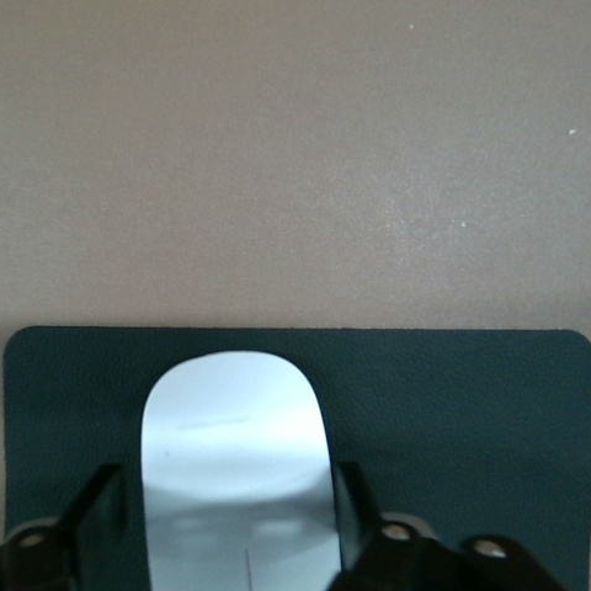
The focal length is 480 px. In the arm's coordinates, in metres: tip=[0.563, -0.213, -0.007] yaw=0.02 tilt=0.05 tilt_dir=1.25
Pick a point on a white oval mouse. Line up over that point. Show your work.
White oval mouse: at (233, 426)
Going straight down, the gripper lands at: (231, 481)
Offset right in the picture ~ 0.001 m
Offset up in the picture ~ 0.023 m
Picture right, in the arm's axes = (cos(yaw), sin(yaw)) = (cos(0.02), sin(0.02)) = (1.000, 0.020)
Picture up, in the arm's axes = (-sin(yaw), cos(yaw)) = (-0.020, 1.000)
Move = offset right * picture right + offset up * picture up = 0.001 * (1.000, 0.020) + 0.023 * (-0.020, 1.000) = (0.001, 0.023) m
New position = tip + move = (0.563, -0.213) + (0.001, 0.023) = (0.564, -0.190) m
Length of the move = sqrt(0.001**2 + 0.023**2) = 0.023 m
Already lined up (within 0.02 m)? 0.023 >= 0.02, so no
